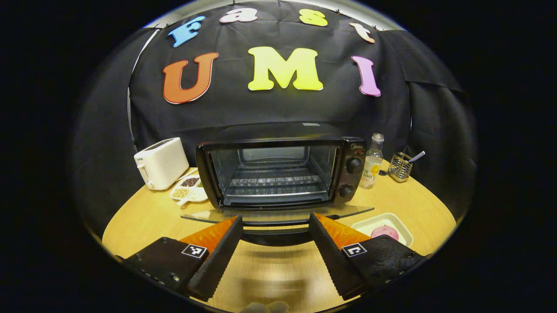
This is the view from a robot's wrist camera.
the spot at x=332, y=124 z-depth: 23.8 inches
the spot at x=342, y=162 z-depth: 9.6 inches
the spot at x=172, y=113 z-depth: 19.5 inches
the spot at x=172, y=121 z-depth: 20.0 inches
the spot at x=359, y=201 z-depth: 12.2 inches
